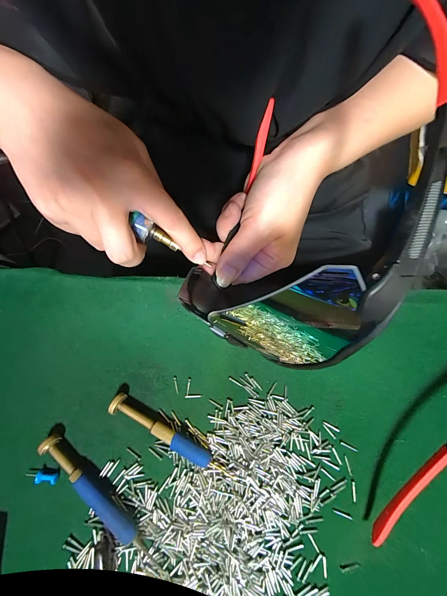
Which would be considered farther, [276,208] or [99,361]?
[99,361]

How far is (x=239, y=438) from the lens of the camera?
0.197m

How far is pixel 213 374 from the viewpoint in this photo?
0.698 ft

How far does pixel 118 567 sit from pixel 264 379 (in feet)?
0.501

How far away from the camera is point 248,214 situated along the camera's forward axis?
0.197 metres

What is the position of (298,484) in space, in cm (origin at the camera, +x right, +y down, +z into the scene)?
(5.1, 12.7, 18.8)

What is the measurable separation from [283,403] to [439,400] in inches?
4.49

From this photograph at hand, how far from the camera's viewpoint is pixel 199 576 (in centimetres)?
17.4

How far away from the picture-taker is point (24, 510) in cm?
19.0

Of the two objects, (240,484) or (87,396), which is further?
(87,396)

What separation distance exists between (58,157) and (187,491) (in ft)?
0.734

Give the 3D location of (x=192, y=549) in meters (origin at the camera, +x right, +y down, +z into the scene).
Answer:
(-0.020, 0.162, 0.178)

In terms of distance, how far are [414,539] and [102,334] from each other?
0.847 feet

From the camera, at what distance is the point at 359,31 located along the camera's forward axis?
0.520 feet

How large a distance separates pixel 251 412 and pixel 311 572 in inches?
3.94

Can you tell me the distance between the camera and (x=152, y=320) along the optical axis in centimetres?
22.5

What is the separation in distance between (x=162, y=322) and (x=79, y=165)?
0.399ft

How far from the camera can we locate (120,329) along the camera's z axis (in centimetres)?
22.3

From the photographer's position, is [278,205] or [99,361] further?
[99,361]

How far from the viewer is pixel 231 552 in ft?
0.577

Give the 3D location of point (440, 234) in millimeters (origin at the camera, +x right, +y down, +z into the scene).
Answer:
(552, -160, 701)
